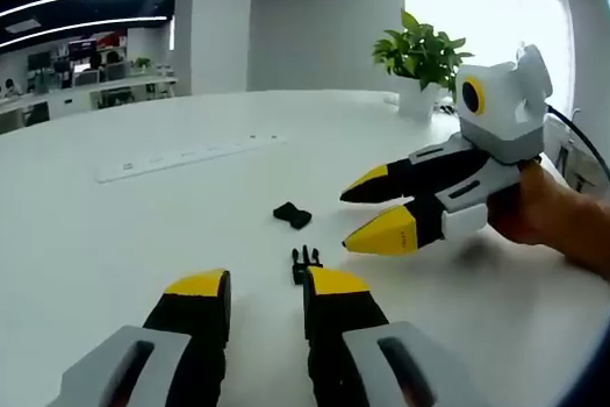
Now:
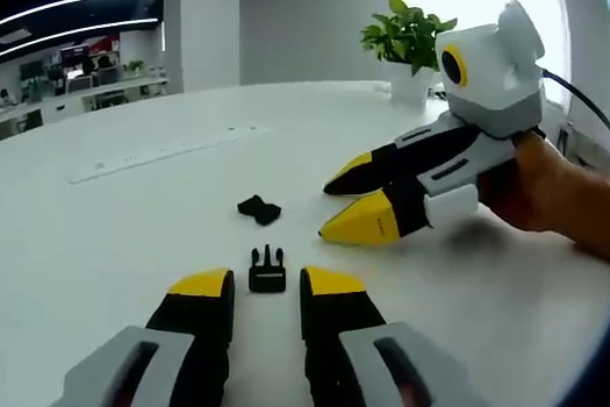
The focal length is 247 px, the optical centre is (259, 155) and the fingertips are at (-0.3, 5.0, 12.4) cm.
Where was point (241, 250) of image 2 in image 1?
[281, 250]
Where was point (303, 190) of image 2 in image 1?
[325, 197]
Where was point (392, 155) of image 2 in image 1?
[407, 170]
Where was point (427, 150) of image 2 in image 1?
[439, 168]
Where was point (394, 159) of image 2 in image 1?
[409, 175]
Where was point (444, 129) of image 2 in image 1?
[455, 150]
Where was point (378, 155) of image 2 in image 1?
[392, 169]
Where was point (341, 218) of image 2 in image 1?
[366, 230]
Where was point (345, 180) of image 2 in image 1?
[361, 190]
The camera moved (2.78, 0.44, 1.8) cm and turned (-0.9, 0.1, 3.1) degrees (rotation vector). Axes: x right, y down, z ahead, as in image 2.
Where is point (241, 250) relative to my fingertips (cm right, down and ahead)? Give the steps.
Match in image 1: (281, 250)
Lens distortion: small
With the camera's turn undone = (281, 250) rotated by (0.9, -0.1, -3.1) degrees = (285, 244)
Parallax in x = 285 - 241 = 44 px
Pixels from centre = 285 - 259 = 26 px
Depth = (focal length * move right - pixels from centre * move ahead) / parallax = (247 * 2.78 - 26 * 1.8) / 44 = (686.66 - 46.8) / 44 = 639.86 / 44 = 14.5 cm
Right of the camera ~ -1.1 cm
Down from the camera ~ 5.9 cm
Offset = (right, down, depth) - fingertips = (-1.1, 5.9, 14.5) - (-0.3, 5.0, 12.4) = (-0.8, 0.9, 2.1) cm
Would the fingertips close on that exact spot? no
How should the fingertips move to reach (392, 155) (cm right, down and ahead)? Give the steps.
Match in image 1: (407, 170)
Lens distortion: too large to triangulate
Estimated depth ~ 16.6 cm
Right of the camera ~ 10.0 cm
Down from the camera ~ 0.0 cm
Offset = (right, down, depth) - fingertips = (10.0, 0.0, 16.6) - (-0.3, 5.0, 12.4) = (10.3, -5.0, 4.2) cm
Would the fingertips close on that exact spot? no
